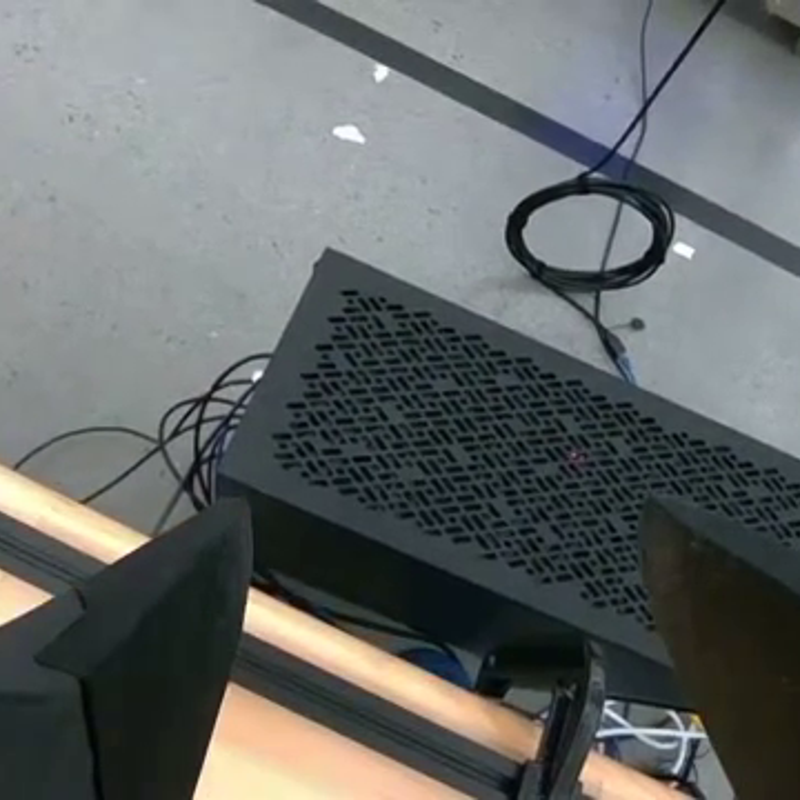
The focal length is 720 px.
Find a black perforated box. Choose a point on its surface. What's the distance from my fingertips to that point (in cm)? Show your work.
Where the fingertips would meet: at (443, 527), depth ≈ 10.9 cm
Black perforated box: at (525, 481), depth ≈ 65.9 cm
Forward = object depth − fingertip depth = 65.9 − 10.9 = 55.0 cm
Right of the fingertips ≈ 12.9 cm
Down from the fingertips ≈ 5.1 cm
Straight-line distance = √(forward² + right² + down²) = √(55.0² + 12.9² + 5.1²) = 56.7 cm
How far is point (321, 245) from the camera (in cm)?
136.1
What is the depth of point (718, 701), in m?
0.085
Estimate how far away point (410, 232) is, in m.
1.403
